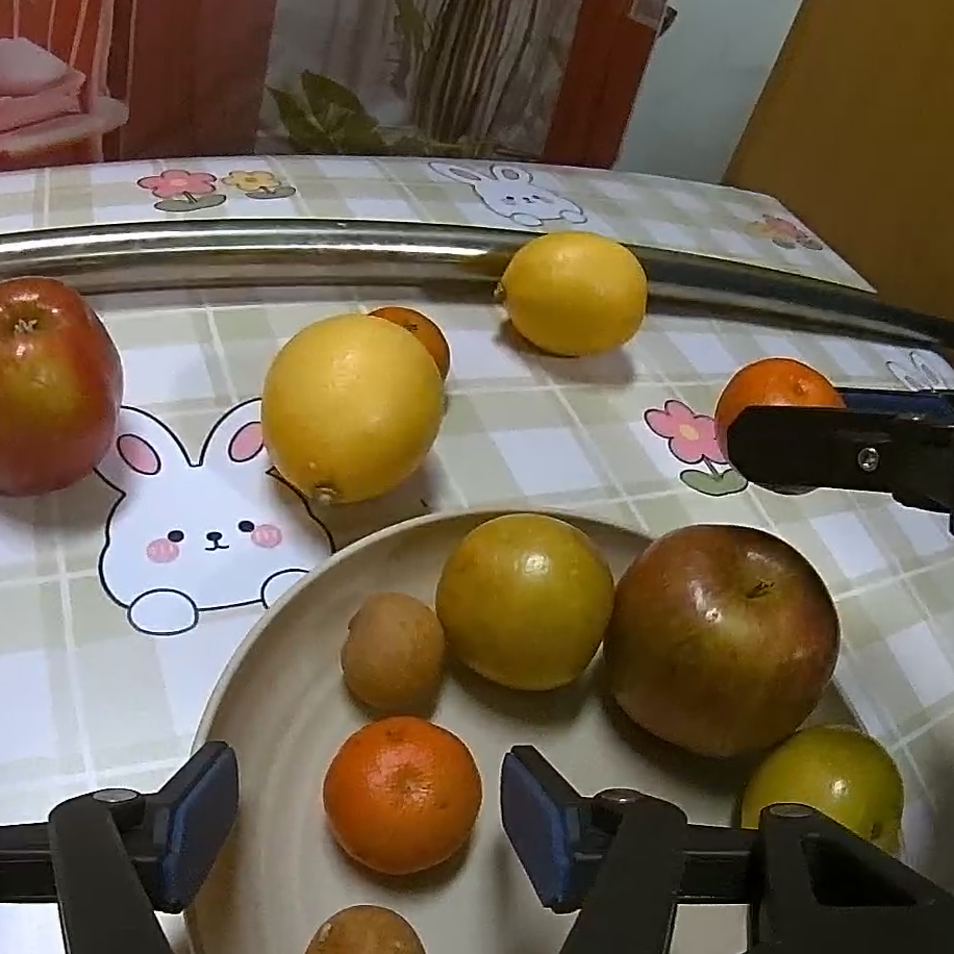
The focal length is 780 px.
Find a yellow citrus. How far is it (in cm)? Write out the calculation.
Position in the image: (353, 392)
Endpoints: (261, 409), (443, 409)
Size in pixels = 443 - 261 = 182 px
True size ≈ 5.3 cm
Distance = focal length * true size / size in pixels = 780 * 5.3 / 182 = 22.7 cm
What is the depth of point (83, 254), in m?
0.275
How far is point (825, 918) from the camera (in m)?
0.064
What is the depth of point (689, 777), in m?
0.206
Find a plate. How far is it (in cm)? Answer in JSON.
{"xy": [283, 707], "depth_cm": 18.9}
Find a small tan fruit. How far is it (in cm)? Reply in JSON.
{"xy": [358, 942], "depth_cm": 14.4}
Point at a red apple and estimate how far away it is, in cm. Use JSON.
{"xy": [28, 373], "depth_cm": 19.3}
